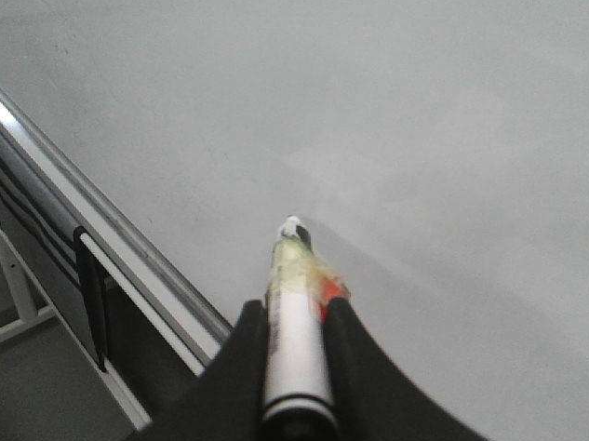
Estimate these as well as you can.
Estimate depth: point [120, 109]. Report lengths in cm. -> About 32.8 cm.
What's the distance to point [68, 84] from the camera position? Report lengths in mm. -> About 385 mm.
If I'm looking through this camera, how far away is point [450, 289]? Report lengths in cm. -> About 17.6 cm.
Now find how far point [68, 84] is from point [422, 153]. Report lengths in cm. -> About 33.5 cm.
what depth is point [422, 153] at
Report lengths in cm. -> About 16.4 cm.
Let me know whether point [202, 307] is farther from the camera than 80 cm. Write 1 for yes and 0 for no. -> 0
